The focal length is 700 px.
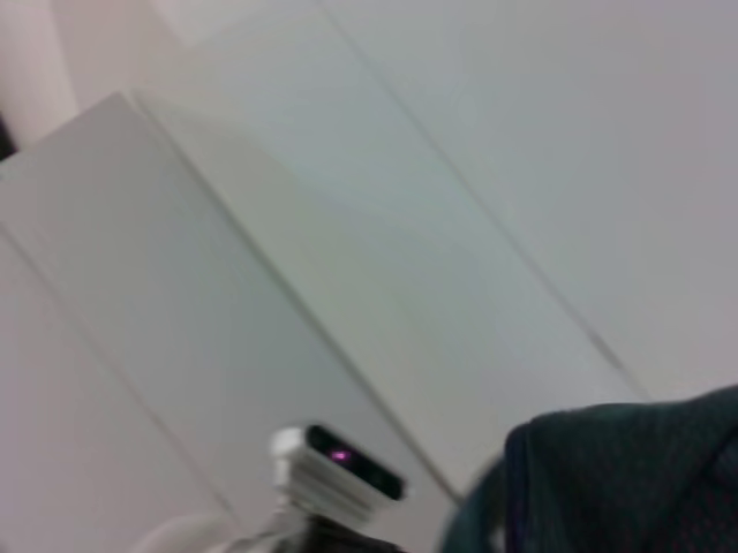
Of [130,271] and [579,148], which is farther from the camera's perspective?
[130,271]

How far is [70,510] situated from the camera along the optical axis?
4.092 feet

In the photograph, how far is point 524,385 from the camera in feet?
2.922

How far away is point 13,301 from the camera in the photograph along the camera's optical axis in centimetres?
127.0

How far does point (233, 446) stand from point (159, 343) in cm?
23.0

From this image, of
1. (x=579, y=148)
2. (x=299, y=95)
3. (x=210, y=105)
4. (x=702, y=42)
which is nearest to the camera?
(x=702, y=42)

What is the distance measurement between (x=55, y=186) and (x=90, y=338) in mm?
286

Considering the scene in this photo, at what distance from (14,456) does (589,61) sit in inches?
46.91

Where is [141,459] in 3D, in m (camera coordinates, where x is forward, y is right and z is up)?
(1.263, -0.422, -0.324)

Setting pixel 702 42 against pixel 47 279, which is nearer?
pixel 702 42

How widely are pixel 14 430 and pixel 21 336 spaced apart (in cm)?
16.5

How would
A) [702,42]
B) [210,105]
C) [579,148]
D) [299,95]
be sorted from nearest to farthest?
[702,42], [579,148], [299,95], [210,105]

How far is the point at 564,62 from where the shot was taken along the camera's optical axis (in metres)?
0.505

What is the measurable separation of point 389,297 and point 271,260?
32.5 cm

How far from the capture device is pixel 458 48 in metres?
0.582

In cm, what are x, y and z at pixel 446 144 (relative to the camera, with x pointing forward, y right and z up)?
(68.5, 6.9, 13.2)

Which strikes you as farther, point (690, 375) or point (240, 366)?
point (240, 366)

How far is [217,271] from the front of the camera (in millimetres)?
1289

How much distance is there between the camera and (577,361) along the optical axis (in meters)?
0.756

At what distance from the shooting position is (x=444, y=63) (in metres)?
0.609

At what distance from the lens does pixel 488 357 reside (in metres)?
0.918

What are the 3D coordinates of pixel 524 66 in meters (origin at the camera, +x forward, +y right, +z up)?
(0.538, 0.113, 0.163)

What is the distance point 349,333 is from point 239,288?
224mm
